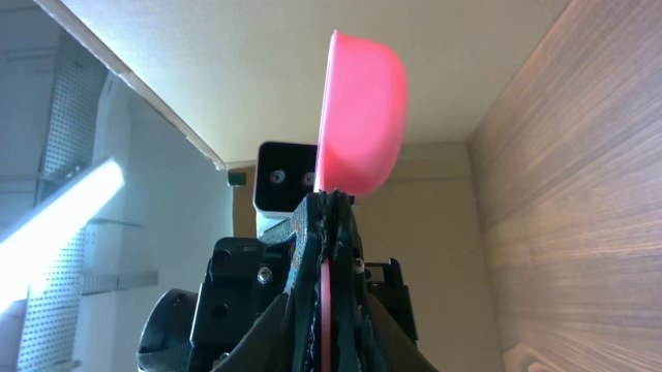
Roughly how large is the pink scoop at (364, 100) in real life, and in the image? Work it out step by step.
Physical size ≈ 6.1 cm
Endpoints: (353, 194), (372, 41)
Apparent size = √((372 - 353)² + (194 - 41)²) = 154 px
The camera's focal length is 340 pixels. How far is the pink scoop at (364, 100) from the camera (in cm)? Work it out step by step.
Depth = focal length × physical size / apparent size = 340 × 6.1 / 154 = 13.5 cm
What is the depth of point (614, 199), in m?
0.45
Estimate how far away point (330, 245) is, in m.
0.09
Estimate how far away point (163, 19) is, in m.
0.51
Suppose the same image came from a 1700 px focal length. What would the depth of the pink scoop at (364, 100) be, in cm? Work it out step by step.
Depth = focal length × physical size / apparent size = 1700 × 6.1 / 154 = 67.3 cm
